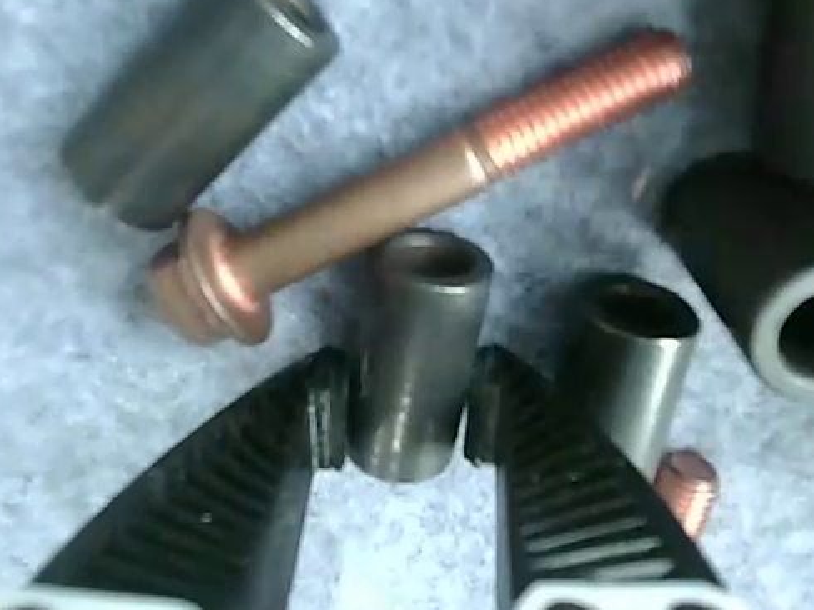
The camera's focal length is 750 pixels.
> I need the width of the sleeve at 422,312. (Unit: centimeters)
1.5 cm
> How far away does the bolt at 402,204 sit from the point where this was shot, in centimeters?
9.7 cm
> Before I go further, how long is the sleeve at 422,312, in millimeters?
38 mm
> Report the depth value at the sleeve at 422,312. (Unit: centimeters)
9.6 cm
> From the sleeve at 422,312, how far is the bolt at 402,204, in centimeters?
1.4 cm
